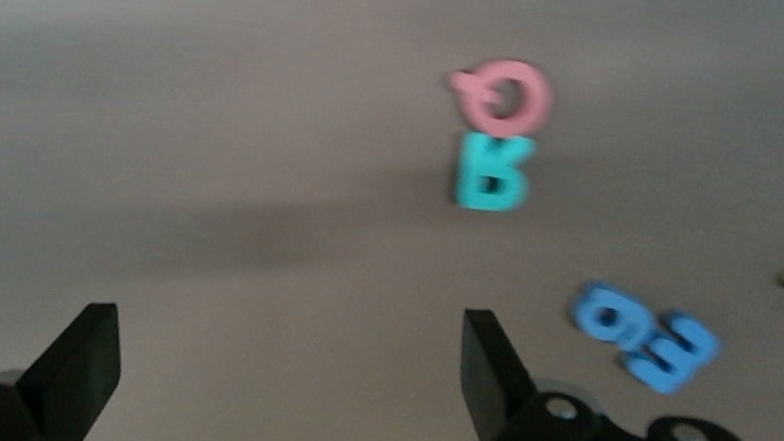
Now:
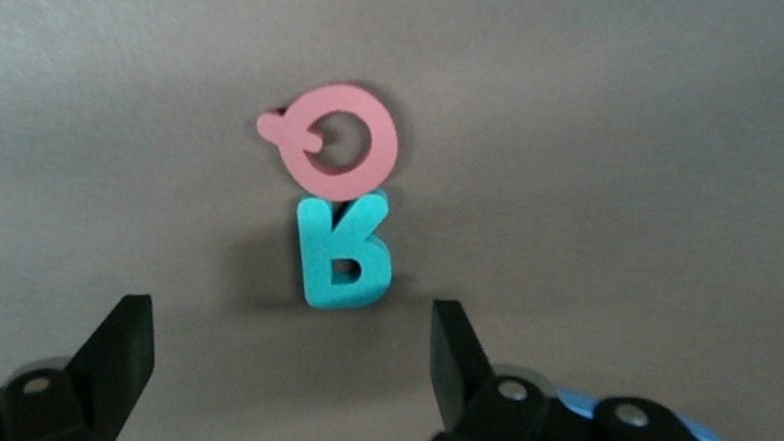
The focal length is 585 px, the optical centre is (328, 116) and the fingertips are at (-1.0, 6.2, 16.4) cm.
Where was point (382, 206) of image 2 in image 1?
[529, 145]
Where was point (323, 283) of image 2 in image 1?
[472, 191]
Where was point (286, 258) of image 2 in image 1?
[448, 171]
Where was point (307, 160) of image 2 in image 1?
[480, 107]
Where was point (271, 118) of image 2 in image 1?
[459, 75]
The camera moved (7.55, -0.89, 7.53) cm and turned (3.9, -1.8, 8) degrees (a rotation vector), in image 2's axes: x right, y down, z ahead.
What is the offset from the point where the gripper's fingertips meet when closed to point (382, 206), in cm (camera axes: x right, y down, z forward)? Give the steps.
Same point in image 1: (529, 145)
Lens distortion: small
Corrected for the turn = (529, 145) rotated by (-3.9, 1.8, -8) degrees = (556, 155)
Disparity in x = 556 - 382 = 174 px
Pixels from centre = 556 - 328 = 228 px
Depth = (focal length · move right - pixels from centre · move ahead) / disparity = (585 · 7.55 - 228 · 7.53) / 174 = (4416.75 - 1716.84) / 174 = 2699.91 / 174 = 15.5 cm
Right of the camera = (x - centre x) · depth / focal length = (382 - 328) · 15.5 / 585 = 1.4 cm
Down from the camera = (y - centre y) · depth / focal length = (206 - 116) · 15.5 / 585 = 2.4 cm
Offset = (right, down, depth) - fingertips = (1.4, 2.4, 15.5) - (-1.0, 6.2, 16.4) = (2.4, -3.8, -0.9) cm
Would the fingertips close on that exact spot? no
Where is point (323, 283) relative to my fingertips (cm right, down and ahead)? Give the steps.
Same point in image 1: (472, 191)
Lens distortion: small
Corrected for the turn = (472, 191) rotated by (-3.9, 1.8, -8) degrees = (505, 210)
Disparity in x = 505 - 323 = 182 px
Pixels from centre = 505 - 328 = 177 px
Depth = (focal length · move right - pixels from centre · move ahead) / disparity = (585 · 7.55 - 177 · 7.53) / 182 = (4416.75 - 1332.81) / 182 = 3083.94 / 182 = 16.9 cm
Right of the camera = (x - centre x) · depth / focal length = (323 - 328) · 16.9 / 585 = -0.1 cm
Down from the camera = (y - centre y) · depth / focal length = (283 - 116) · 16.9 / 585 = 4.8 cm
Offset = (right, down, depth) - fingertips = (-0.1, 4.8, 16.9) - (-1.0, 6.2, 16.4) = (0.9, -1.4, 0.5) cm
Would the fingertips close on that exact spot? maybe
